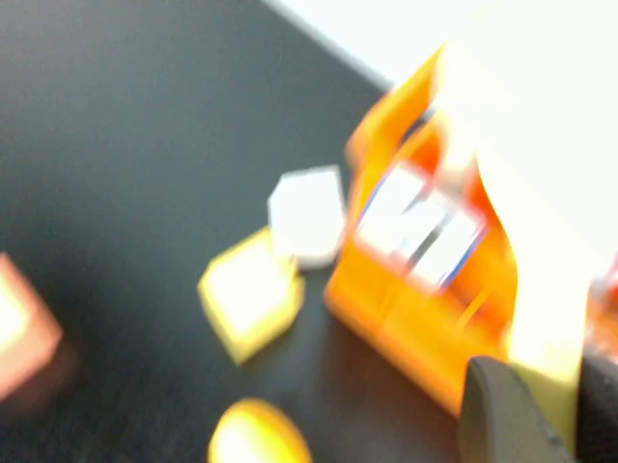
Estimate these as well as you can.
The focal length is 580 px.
[request] So is the crate at pixel (415, 327) further from the camera than 50 cm, would you say?
[reply] no
[request] the depth at the spoon at pixel (532, 242)?
[reply] 13 cm
[request] Of the two, the spot at (25, 114) and the spot at (40, 354), which one is farther back?
[reply] the spot at (25, 114)
[request] camera distance: the spot at (453, 313) less than the spot at (129, 315)?
[reply] yes
